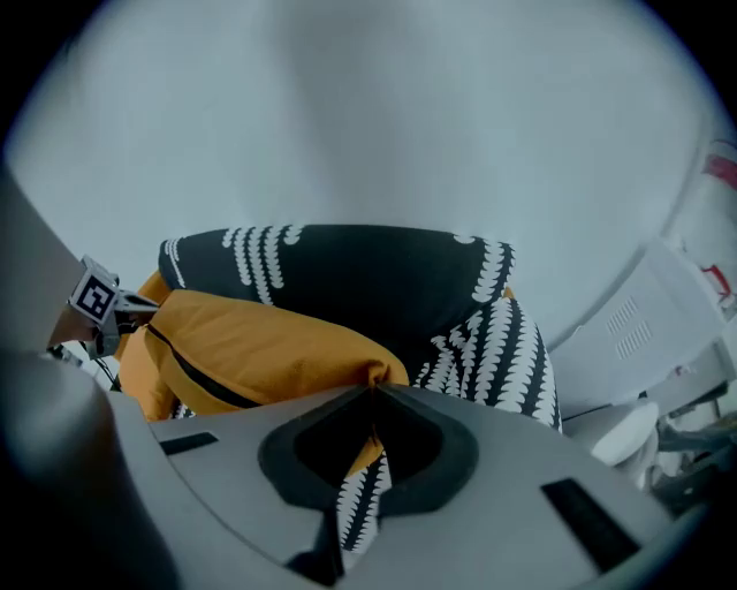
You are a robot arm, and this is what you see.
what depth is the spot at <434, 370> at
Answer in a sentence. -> The distance between the camera and the spot at <434, 370> comes out to 0.410 m.
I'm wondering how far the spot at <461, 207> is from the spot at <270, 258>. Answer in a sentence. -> The segment joining the spot at <270, 258> and the spot at <461, 207> has a length of 0.461 m.
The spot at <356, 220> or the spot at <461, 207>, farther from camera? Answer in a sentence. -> Depth comparison of the spot at <356, 220> and the spot at <461, 207>: the farther is the spot at <356, 220>.
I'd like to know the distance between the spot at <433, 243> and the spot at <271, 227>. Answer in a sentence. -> A straight line from the spot at <433, 243> to the spot at <271, 227> would be 0.405 m long.
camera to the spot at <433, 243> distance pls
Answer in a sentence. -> The spot at <433, 243> lies at roughly 0.329 m from the camera.
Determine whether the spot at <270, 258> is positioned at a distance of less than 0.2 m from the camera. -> no
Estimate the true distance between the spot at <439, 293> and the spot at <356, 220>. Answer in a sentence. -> A straight line from the spot at <439, 293> to the spot at <356, 220> would be 0.242 m long.
